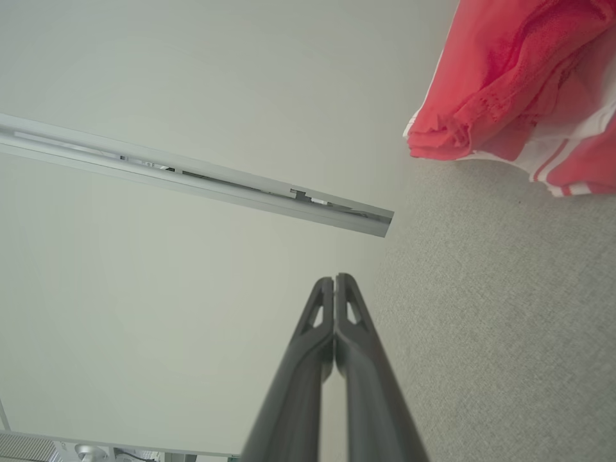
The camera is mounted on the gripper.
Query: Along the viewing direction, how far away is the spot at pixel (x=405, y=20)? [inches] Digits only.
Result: 23.7
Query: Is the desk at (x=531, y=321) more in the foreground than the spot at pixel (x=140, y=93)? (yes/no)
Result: Yes.
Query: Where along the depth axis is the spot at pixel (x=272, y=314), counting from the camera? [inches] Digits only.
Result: 32.4
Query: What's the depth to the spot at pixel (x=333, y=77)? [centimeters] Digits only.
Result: 63.6
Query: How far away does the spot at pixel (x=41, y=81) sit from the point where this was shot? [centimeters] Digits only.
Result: 62.4
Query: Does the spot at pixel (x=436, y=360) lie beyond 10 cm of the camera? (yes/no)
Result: Yes.
